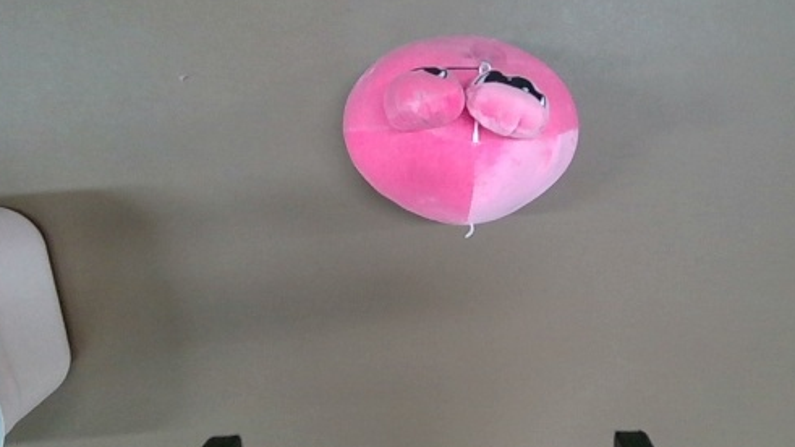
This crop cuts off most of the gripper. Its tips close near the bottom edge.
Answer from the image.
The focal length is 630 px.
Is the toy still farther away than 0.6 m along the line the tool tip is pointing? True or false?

false

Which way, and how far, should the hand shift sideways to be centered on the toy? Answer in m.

right: 0.009

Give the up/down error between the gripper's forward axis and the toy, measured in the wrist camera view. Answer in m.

up: 0.074

